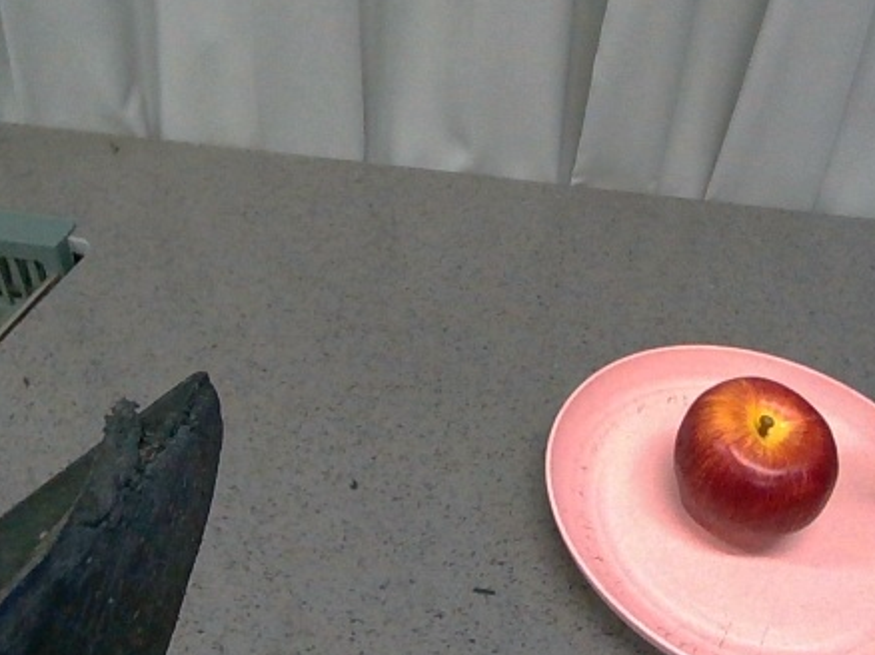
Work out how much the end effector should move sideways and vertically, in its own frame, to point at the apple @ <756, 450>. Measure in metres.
0.129 metres to the right and 0.209 metres down

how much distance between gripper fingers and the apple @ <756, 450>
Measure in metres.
0.323 metres

